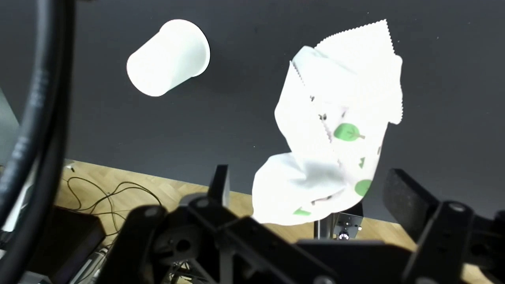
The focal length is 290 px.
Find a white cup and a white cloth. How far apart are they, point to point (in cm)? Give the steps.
White cup: pixel (171, 59), depth ≈ 37.9 cm
White cloth: pixel (339, 105), depth ≈ 19.5 cm
Offset across the image ≈ 18.6 cm
Depth offset = 37.9 - 19.5 = 18.4 cm
Straight-line distance = √(offset across the image² + depth offset²) = √(18.6² + 18.4²) = 26.2 cm
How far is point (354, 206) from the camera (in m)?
0.547
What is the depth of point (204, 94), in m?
0.501
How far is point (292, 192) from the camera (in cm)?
21.3
